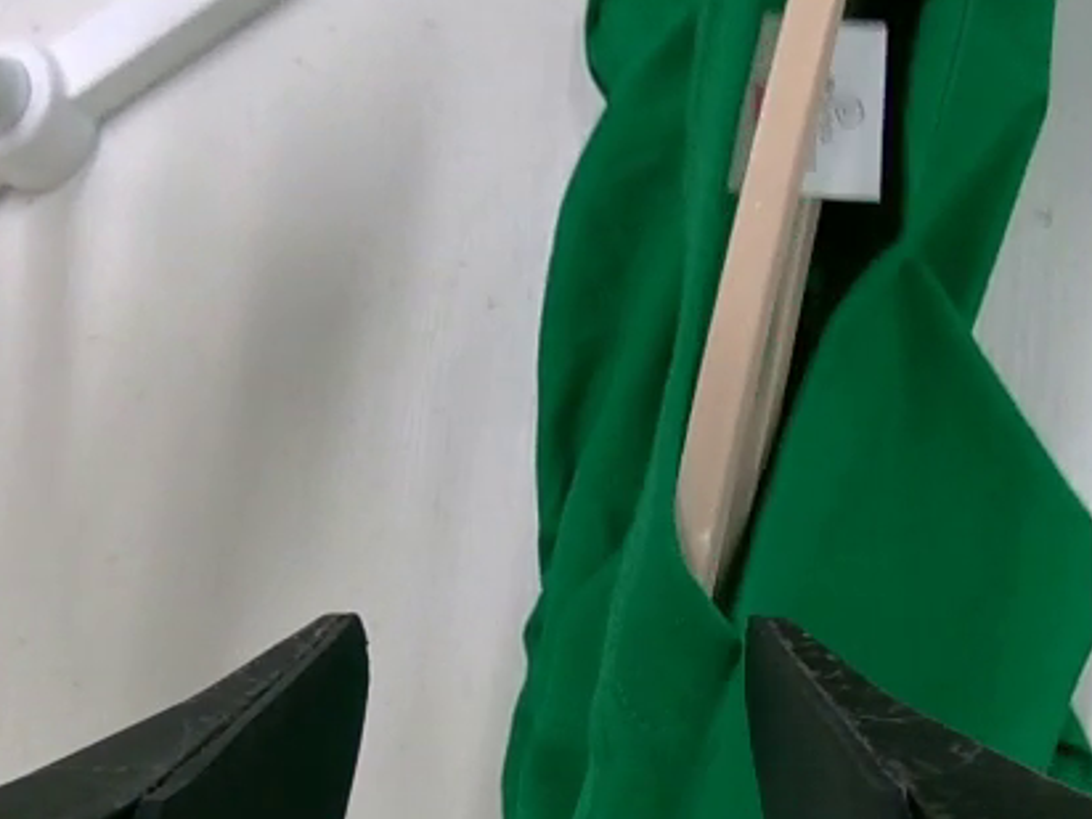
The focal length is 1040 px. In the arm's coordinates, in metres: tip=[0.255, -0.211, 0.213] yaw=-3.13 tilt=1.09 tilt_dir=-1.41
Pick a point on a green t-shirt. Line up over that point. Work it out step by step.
Green t-shirt: pixel (918, 531)
Going straight down, the gripper lands at: (754, 681)
Gap right in the picture ≈ 0.054 m
Gap up in the picture ≈ 0.040 m
Picture right, in the arm's axes = (cos(yaw), sin(yaw)) = (cos(-3.13), sin(-3.13)) = (-1.000, -0.012)
Picture up, in the arm's axes = (-sin(yaw), cos(yaw)) = (0.012, -1.000)
Move = gap right * picture right + gap up * picture up = 0.054 * (-1.000, -0.012) + 0.040 * (0.012, -1.000) = (-0.054, -0.041) m
Goal = tip + move = (0.255, -0.211) + (-0.054, -0.041) = (0.201, -0.252) m
Distance to move = sqrt((-0.054)^2 + (-0.041)^2) = 0.068 m
Lined up already (within 0.02 m)? 0.068 >= 0.02, so no
